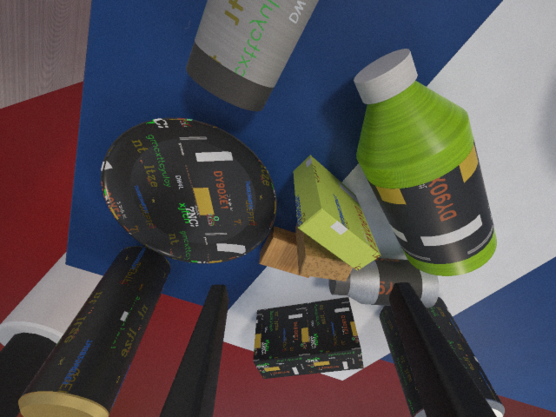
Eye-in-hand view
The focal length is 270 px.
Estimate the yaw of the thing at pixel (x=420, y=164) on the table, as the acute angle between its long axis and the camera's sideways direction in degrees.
58 deg

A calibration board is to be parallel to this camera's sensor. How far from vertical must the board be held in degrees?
55 deg

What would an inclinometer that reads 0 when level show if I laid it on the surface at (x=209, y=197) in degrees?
0 deg

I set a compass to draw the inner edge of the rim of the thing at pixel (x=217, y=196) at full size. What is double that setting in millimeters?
139 mm

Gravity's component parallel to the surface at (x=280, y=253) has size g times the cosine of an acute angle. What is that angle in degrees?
90 deg

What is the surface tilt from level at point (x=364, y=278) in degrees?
58 deg

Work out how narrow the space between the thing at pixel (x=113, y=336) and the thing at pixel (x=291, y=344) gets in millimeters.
110 mm

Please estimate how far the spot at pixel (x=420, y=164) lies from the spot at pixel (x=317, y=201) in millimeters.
58 mm

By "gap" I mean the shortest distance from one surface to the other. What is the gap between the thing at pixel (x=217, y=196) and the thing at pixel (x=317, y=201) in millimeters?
16 mm

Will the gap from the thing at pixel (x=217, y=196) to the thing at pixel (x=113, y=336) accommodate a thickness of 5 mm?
Yes

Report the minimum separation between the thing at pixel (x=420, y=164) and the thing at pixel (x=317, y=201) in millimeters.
13 mm

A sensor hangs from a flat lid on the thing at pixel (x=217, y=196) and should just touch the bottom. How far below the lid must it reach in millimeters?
9 mm

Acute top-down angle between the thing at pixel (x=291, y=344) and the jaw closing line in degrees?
13 deg

